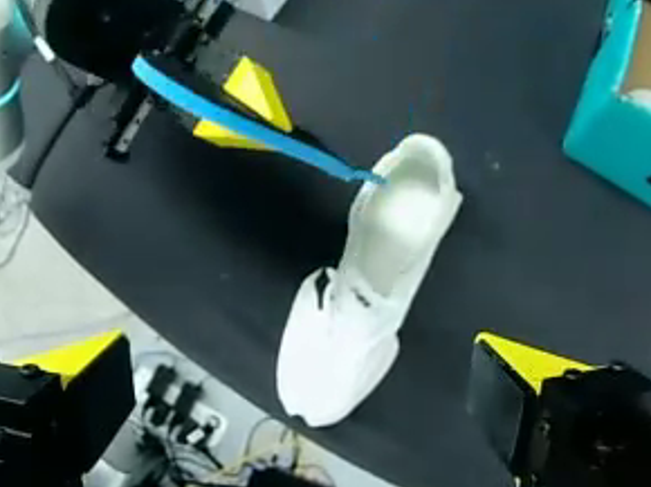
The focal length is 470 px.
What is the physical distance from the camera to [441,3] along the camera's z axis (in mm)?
532

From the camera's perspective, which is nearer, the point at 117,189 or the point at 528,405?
the point at 528,405

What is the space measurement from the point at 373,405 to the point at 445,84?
0.364 meters

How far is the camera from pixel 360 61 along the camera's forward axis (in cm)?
53.4

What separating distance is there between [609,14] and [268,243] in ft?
1.645

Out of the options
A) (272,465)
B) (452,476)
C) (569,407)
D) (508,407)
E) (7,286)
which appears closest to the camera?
(569,407)

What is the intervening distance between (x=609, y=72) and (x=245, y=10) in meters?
0.449

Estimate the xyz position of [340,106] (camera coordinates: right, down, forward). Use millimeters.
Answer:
(17, -156, 529)

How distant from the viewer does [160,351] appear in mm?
1181

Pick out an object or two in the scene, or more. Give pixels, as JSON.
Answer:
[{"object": "insole", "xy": [254, 133]}]

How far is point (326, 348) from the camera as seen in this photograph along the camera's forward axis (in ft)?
1.360

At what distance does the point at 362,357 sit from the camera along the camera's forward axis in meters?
0.404

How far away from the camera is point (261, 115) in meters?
0.223

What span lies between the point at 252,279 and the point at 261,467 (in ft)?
2.558

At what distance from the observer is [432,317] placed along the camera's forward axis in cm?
48.3

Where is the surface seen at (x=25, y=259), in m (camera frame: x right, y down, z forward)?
(-1.022, 0.087, 1.406)

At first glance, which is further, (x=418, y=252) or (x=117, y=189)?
(x=117, y=189)

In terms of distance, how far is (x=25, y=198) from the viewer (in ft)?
4.725
